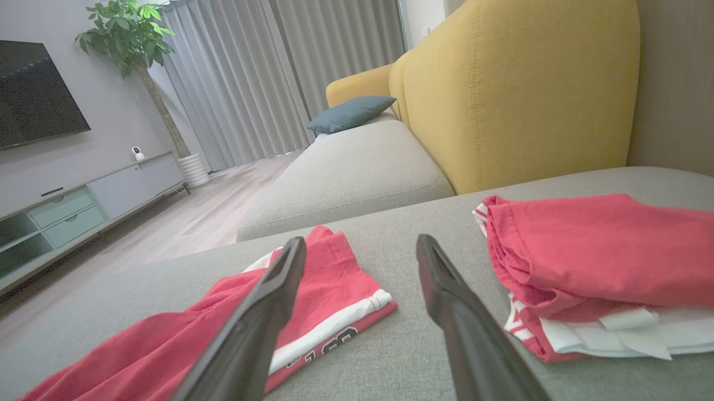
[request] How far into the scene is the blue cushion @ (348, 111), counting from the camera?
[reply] 66.3 inches
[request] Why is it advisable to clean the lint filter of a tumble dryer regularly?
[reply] Removing the lint helps air to flow freely and reduces the risk of fire.
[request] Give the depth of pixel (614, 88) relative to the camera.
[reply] 17.5 inches
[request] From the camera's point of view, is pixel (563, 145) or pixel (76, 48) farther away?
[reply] pixel (76, 48)
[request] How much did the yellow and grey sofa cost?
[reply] The photo cannot tell me that.
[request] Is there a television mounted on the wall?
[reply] Yes, a television is mounted on the wall.
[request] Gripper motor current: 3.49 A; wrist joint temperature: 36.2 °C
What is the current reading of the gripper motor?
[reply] 3.49 A.
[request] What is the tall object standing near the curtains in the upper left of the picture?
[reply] It is a potted plant with green leaves and a slender trunk.
